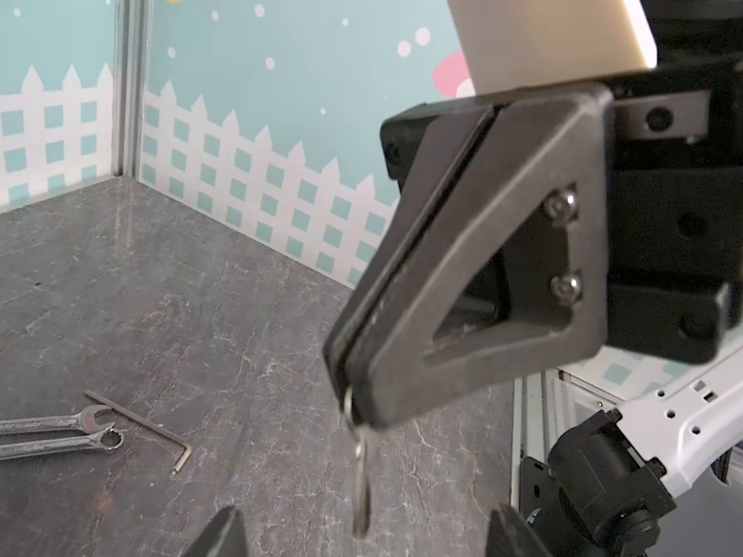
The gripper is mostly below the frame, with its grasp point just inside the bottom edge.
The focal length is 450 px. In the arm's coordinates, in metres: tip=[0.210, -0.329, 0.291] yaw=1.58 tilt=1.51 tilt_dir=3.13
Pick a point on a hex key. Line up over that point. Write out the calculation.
Hex key: at (140, 422)
Where the gripper would land: below the image
Error right in the image ≈ -0.126 m
Error up in the image ≈ 0.243 m
Image right, in the arm's axes = (cos(yaw), sin(yaw)) = (cos(1.58), sin(1.58)) = (-0.009, 1.000)
Image up, in the arm's axes = (-sin(yaw), cos(yaw)) = (-1.000, -0.009)
Move = error right * image right + error up * image up = -0.126 * (-0.009, 1.000) + 0.243 * (-1.000, -0.009) = (-0.242, -0.128) m
Goal = tip + move = (0.210, -0.329) + (-0.242, -0.128) = (-0.032, -0.457) m
Length of the move = sqrt((-0.242)^2 + (-0.128)^2) = 0.274 m
Lined up already (within 0.02 m)? 0.274 >= 0.02, so no
